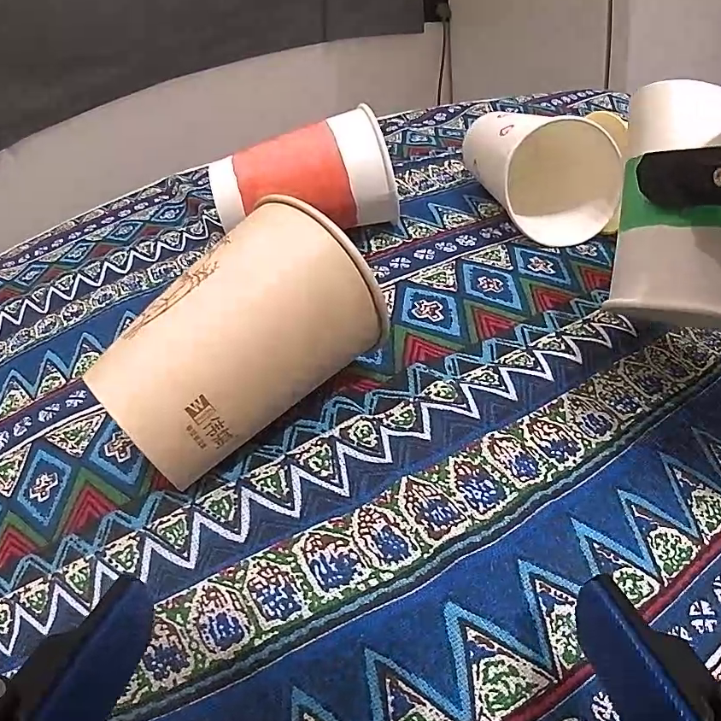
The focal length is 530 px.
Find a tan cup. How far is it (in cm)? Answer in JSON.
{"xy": [279, 306], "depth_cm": 14.9}
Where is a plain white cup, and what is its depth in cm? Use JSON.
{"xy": [555, 171], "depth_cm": 24.0}
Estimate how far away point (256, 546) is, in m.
0.156
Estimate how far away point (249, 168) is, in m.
0.237
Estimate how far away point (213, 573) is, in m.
0.151
